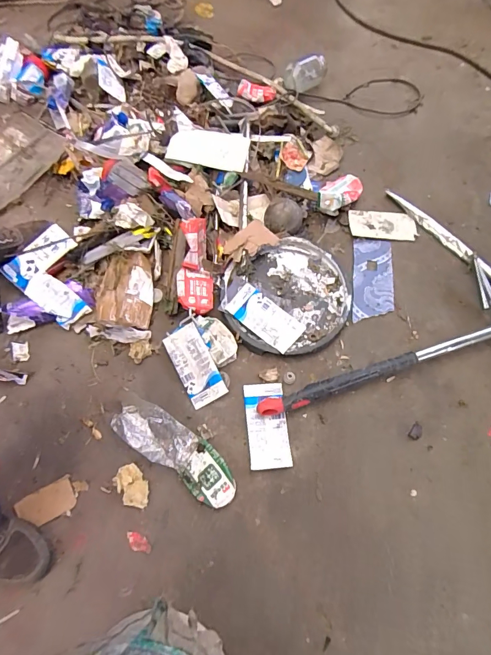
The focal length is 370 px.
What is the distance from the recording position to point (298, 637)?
634mm

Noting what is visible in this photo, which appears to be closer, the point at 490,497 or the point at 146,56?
the point at 490,497

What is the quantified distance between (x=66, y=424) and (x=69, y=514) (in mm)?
174

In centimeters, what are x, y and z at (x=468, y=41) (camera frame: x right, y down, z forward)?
(70.7, -90.5, 118.3)

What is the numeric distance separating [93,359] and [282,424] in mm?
437

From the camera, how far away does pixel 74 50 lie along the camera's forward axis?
1149 millimetres

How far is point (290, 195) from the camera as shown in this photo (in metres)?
0.941

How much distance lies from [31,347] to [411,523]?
0.869 meters

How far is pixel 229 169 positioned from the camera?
924 mm

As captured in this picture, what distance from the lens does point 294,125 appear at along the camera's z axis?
1033 mm

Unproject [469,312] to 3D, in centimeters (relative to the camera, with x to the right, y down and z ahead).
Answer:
(50.3, -3.3, 84.0)

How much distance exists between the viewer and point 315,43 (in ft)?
3.893

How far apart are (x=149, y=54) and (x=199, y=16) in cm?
34.6

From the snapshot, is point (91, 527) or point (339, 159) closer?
point (91, 527)

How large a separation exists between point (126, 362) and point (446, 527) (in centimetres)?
71.3

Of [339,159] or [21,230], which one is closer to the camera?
[21,230]

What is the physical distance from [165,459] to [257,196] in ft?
2.145

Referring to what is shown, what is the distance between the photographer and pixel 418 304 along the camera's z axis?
0.864m

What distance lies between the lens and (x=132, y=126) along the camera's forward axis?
3.294 feet

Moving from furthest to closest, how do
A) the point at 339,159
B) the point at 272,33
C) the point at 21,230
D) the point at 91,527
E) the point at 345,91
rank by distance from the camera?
the point at 272,33 → the point at 345,91 → the point at 339,159 → the point at 21,230 → the point at 91,527

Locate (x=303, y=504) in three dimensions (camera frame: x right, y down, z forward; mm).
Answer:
(111, 339, 715)

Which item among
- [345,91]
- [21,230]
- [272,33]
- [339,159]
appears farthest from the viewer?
[272,33]

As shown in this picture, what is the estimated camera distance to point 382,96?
1.113 metres
